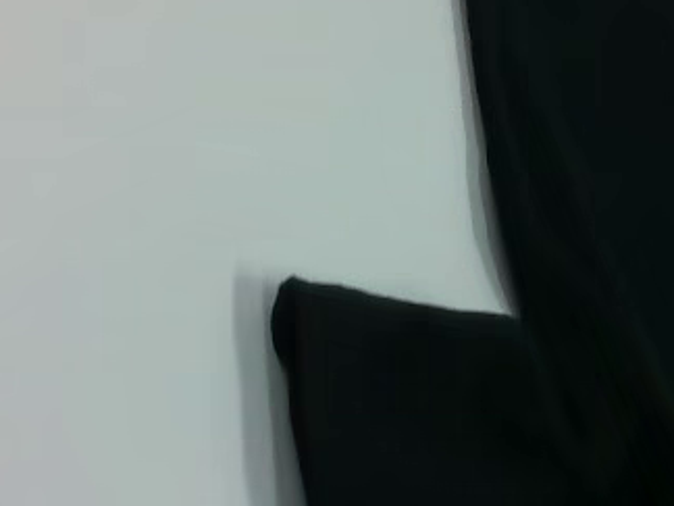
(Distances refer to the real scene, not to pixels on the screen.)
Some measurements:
| direct distance pixel (429, 240)–pixel (635, 188) | 100 millimetres |
| pixel (48, 446) distance to camera | 206 millimetres |
| range to pixel (635, 188) | 375 millimetres |
| closer to camera (pixel (244, 486) vs pixel (672, 352)) | pixel (244, 486) |
| viewer distance to pixel (415, 92) | 333 millimetres |
| depth at pixel (429, 240) | 301 millimetres |
| pixel (568, 302) z distance from camera | 319 millimetres |
